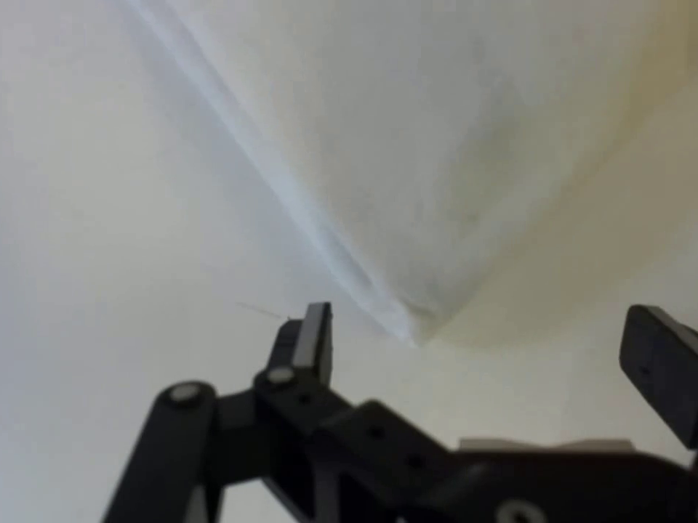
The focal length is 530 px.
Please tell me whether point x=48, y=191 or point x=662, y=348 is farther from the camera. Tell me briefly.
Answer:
Point x=48, y=191.
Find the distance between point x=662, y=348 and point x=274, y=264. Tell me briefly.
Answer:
About 14.6 centimetres apart.
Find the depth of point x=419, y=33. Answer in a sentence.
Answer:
It's roughly 20.2 centimetres from the lens.
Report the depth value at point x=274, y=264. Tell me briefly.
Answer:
22.6 centimetres from the camera.
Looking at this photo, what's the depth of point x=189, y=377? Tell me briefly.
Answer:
About 23.6 centimetres from the camera.
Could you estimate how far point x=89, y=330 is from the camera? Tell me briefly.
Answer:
Close to 22.3 centimetres.
